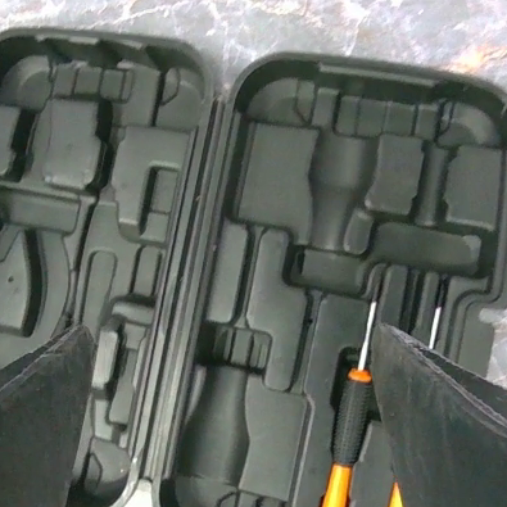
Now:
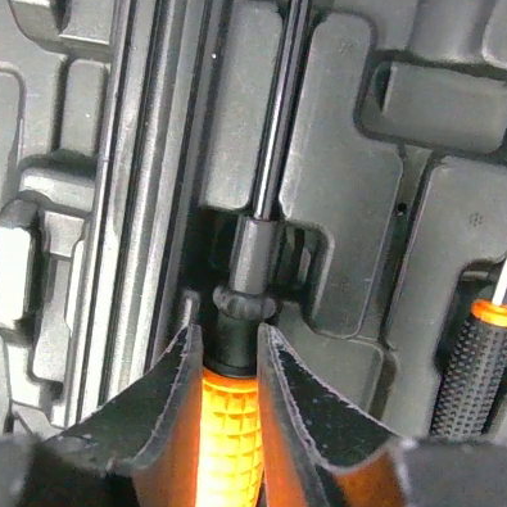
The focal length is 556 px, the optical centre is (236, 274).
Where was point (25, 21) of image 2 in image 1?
[124, 230]
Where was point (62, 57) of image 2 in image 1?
[138, 246]
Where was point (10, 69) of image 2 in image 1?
[111, 252]
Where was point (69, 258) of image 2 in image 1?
[136, 349]
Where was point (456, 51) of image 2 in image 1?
[332, 245]
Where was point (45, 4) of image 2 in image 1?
[135, 223]
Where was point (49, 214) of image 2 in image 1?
[127, 326]
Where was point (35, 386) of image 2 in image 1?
[109, 427]
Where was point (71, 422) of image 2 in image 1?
[131, 442]
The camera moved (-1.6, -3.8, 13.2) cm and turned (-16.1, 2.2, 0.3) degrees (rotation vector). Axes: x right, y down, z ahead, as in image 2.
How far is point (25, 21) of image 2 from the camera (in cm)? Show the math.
In image 1: (124, 230)
Lens distortion: small
Corrected for the turn = (124, 230) rotated by (16.1, -2.2, -0.3) degrees = (93, 64)
Shift in x = 93 - 25 = 68 px
Pixels from centre = 93 - 236 = -143 px
Depth = (focal length * move right - pixels from centre * move ahead) / shift = (556 * (-1.6) - (-143) * 13.2) / 68 = (-889.6 - (-1887.6)) / 68 = 998 / 68 = 14.7 cm
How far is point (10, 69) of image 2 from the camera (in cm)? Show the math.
In image 1: (111, 252)
Lens distortion: small
Corrected for the turn = (111, 252) rotated by (16.1, -2.2, -0.3) degrees = (80, 89)
Shift in x = 80 - 10 = 70 px
Pixels from centre = 80 - 236 = -156 px
Depth = (focal length * move right - pixels from centre * move ahead) / shift = (556 * (-1.6) - (-156) * 13.2) / 70 = (-889.6 - (-2059.2)) / 70 = 1169.6 / 70 = 16.7 cm
